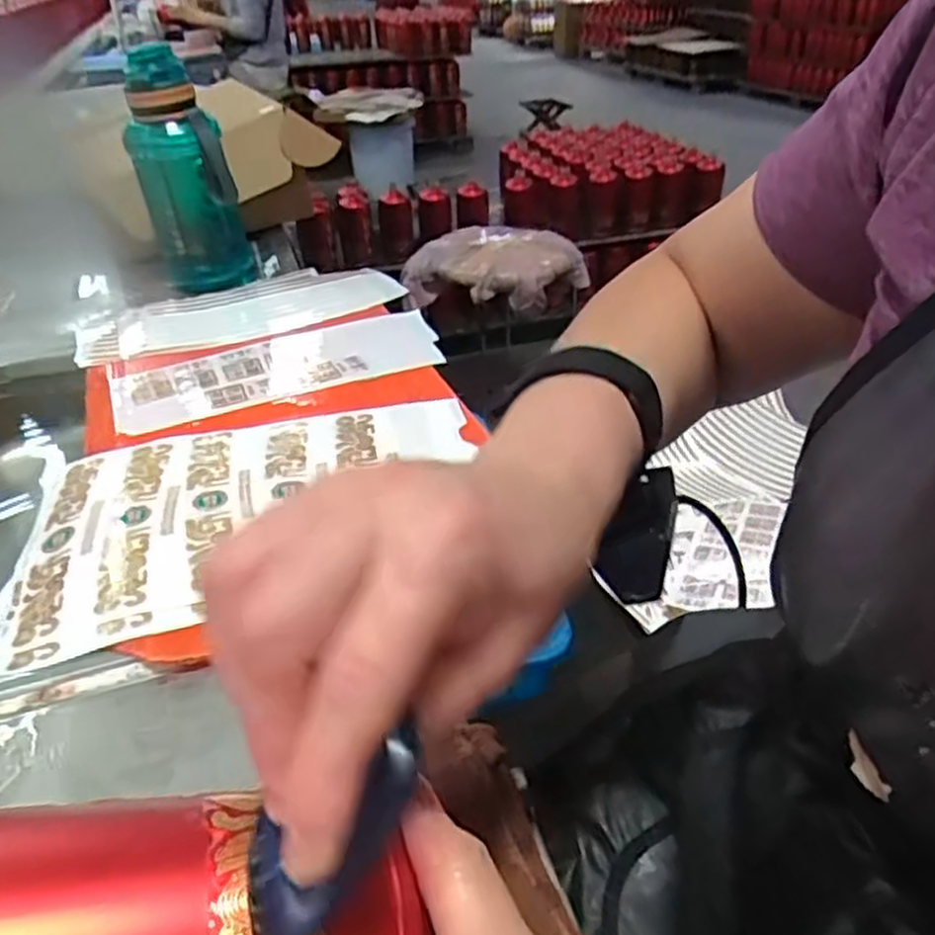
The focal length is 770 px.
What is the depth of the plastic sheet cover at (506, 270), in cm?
168.4
